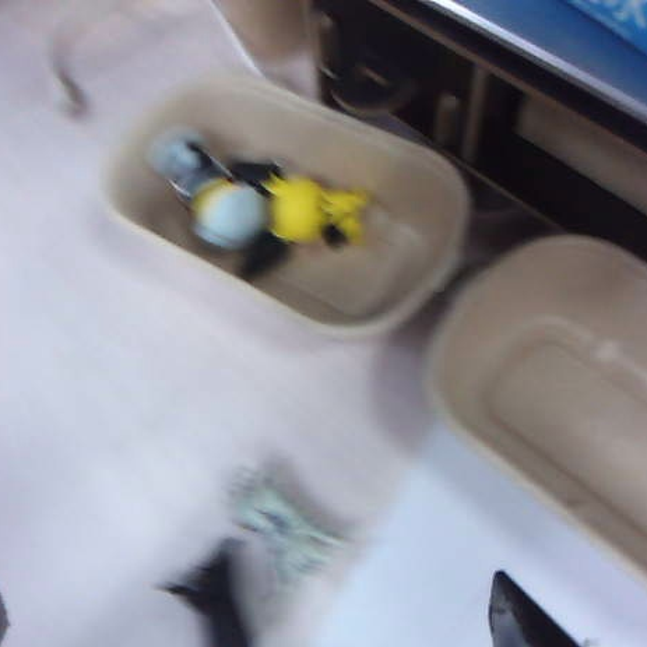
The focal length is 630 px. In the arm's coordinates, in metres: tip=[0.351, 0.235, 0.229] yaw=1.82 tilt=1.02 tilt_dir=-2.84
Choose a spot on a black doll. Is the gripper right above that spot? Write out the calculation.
Black doll: pixel (218, 604)
Going straight down, the gripper lands at: (330, 631)
Error right in the picture ≈ -0.048 m
Error up in the picture ≈ 0.009 m
Picture right, in the arm's axes = (cos(yaw), sin(yaw)) = (cos(1.82), sin(1.82)) = (-0.247, 0.969)
Picture up, in the arm's axes = (-sin(yaw), cos(yaw)) = (-0.969, -0.247)
Move = error right · picture right + error up · picture up = -0.048 · (-0.247, 0.969) + 0.009 · (-0.969, -0.247) = (0.003, -0.049) m
Target = tip + move = (0.351, 0.235) + (0.003, -0.049) = (0.354, 0.186) m
Length of the move = √(0.003² + (-0.049)²) = 0.049 m
Lined up (within 0.02 m)? 0.049 ≥ 0.02, so no
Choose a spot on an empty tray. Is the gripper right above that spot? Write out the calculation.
Empty tray: pixel (605, 419)
Going straight down, the gripper lands at: (330, 631)
Error right in the picture ≈ 0.127 m
Error up in the picture ≈ 0.091 m
Picture right, in the arm's axes = (cos(yaw), sin(yaw)) = (cos(1.82), sin(1.82)) = (-0.247, 0.969)
Picture up, in the arm's axes = (-sin(yaw), cos(yaw)) = (-0.969, -0.247)
Move = error right · picture right + error up · picture up = 0.127 · (-0.247, 0.969) + 0.091 · (-0.969, -0.247) = (-0.120, 0.101) m
Target = tip + move = (0.351, 0.235) + (-0.120, 0.101) = (0.231, 0.336) m
Length of the move = √((-0.120)² + 0.101²) = 0.157 m
Lined up (within 0.02 m)? 0.157 ≥ 0.02, so no
